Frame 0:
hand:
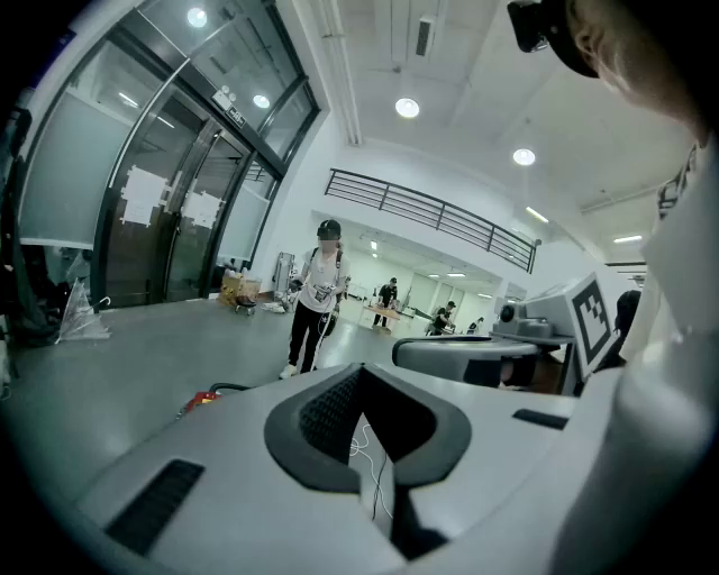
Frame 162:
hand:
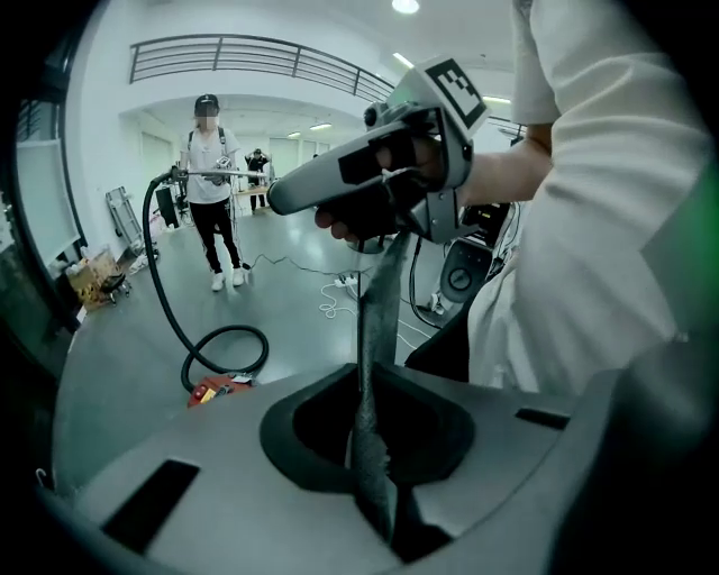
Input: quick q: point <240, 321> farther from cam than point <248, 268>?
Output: no
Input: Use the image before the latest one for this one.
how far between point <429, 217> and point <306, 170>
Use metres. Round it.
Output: 3.1 m or so.
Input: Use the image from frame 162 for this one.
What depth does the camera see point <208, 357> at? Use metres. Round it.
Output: Roughly 0.9 m.
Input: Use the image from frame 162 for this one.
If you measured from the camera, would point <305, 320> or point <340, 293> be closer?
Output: Point <305, 320> is closer to the camera.
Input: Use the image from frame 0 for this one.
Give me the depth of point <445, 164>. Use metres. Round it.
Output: About 3.9 m.
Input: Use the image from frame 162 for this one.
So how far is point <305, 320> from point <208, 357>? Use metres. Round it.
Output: They're about 0.8 m apart.
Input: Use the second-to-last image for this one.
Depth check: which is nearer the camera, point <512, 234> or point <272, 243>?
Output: Point <272, 243> sits closer.
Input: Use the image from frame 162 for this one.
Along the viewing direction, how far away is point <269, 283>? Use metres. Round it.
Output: Point <269, 283> sits about 1.6 m away.
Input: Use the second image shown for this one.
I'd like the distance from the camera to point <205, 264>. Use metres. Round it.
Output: I'd estimate 1.6 m.
